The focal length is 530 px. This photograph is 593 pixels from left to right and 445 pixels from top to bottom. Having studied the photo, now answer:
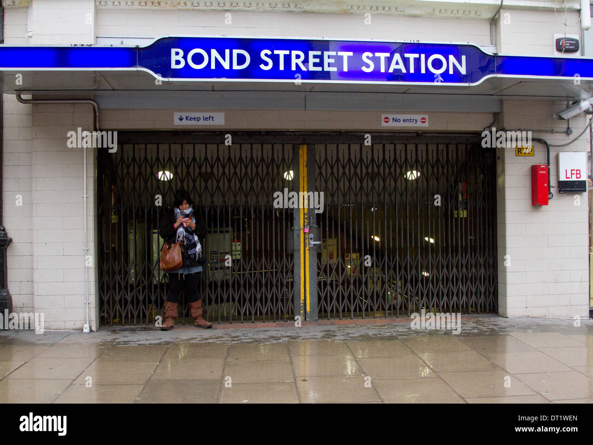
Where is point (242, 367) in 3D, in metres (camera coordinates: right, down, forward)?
(-0.60, 1.61, 5.91)

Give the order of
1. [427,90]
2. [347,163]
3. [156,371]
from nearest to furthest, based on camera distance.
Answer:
[156,371], [427,90], [347,163]

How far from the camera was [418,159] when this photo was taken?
840cm

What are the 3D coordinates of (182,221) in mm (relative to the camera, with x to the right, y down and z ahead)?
(-1594, -16, 7424)

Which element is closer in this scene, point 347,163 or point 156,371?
point 156,371

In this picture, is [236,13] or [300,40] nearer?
[300,40]

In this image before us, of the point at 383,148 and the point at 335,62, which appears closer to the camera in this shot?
the point at 335,62

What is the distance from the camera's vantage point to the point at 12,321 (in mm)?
7414

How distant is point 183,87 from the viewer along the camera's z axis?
6994 mm

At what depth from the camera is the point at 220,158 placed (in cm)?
819

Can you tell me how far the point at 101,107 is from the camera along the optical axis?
7.51 metres

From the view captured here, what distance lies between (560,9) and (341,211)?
4.51 metres

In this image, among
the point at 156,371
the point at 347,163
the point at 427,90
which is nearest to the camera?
the point at 156,371

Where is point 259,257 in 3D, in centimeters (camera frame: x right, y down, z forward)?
(-57, 53, 821)

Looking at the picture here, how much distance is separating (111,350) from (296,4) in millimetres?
5377

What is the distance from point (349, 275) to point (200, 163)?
9.49ft

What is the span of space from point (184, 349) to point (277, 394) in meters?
2.01

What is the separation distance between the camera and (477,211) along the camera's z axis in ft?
27.7

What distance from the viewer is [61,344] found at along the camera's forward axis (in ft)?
22.5

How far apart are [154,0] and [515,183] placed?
593cm

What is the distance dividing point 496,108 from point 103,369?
651cm

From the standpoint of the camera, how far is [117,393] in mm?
5093

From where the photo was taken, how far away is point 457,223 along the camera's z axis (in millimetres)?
8794
